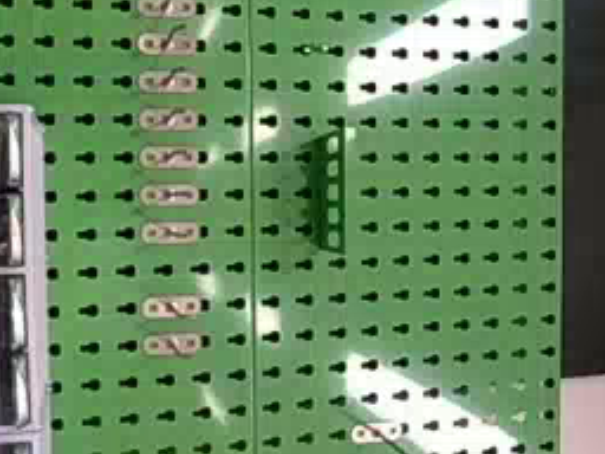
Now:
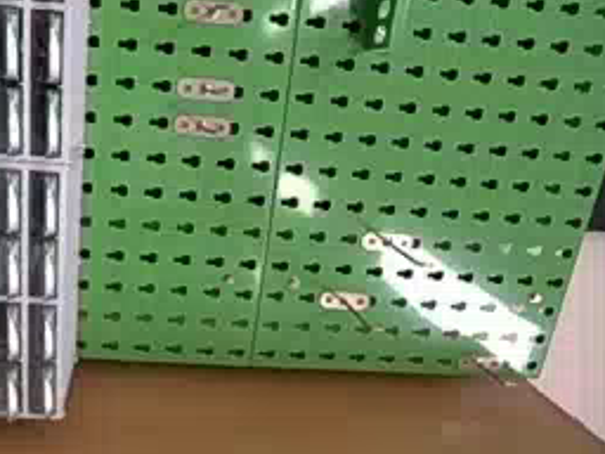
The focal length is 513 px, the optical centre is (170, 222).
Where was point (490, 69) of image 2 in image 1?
[437, 251]
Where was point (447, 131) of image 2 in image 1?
[411, 313]
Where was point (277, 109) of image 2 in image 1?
[245, 316]
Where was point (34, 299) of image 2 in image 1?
out of view
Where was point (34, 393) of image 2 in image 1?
out of view
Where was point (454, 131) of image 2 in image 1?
[417, 312]
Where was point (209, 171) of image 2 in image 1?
[185, 388]
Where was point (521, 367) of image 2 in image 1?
out of view
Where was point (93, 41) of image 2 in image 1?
[52, 274]
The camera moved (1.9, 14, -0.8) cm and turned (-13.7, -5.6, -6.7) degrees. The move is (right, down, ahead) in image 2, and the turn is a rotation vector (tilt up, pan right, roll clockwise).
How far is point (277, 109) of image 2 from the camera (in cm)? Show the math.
Match in image 1: (245, 316)
Lens distortion: small
Without the rotation = (245, 316) rotated by (13.7, 5.6, 6.7) degrees = (291, 204)
Shift in y = 204 − 109 = 95 px
Pixels from centre = 204 − 222 = -18 px
Depth = (focal length × move down − pixels from centre × move ahead) ÷ shift = (513 × 14 − (-18) × (-0.8)) ÷ 95 = (7182 − 14.4) ÷ 95 = 7167.6 ÷ 95 = 75.4 cm
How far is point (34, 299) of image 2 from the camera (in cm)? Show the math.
Match in image 1: out of view, so can't triangulate
Depth by eye ≈ 62.4 cm
